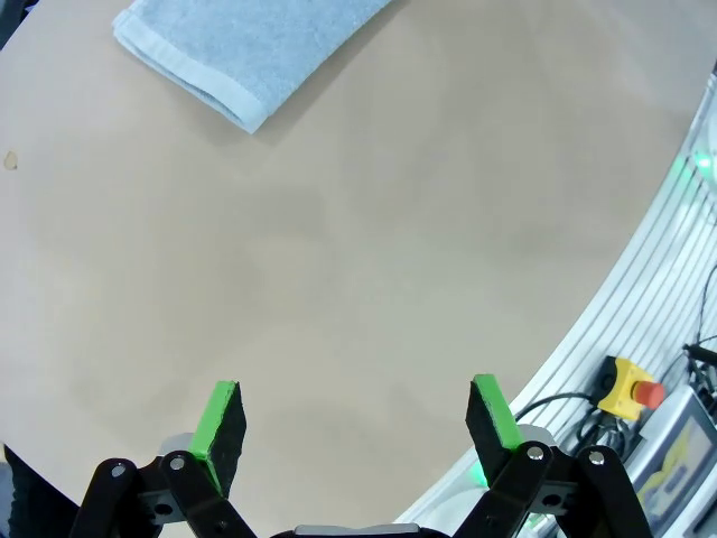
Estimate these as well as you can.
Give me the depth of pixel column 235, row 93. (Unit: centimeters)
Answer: 27.8 centimeters or so.
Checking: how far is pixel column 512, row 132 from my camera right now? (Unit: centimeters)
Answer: It's about 31.8 centimeters away.
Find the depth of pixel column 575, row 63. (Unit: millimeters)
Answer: About 318 millimeters.
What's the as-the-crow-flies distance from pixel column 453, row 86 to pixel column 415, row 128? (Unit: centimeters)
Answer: The distance is about 5.1 centimeters.
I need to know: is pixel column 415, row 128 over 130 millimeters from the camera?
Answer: yes
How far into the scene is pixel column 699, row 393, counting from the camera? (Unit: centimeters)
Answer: Estimated at 54.5 centimeters.
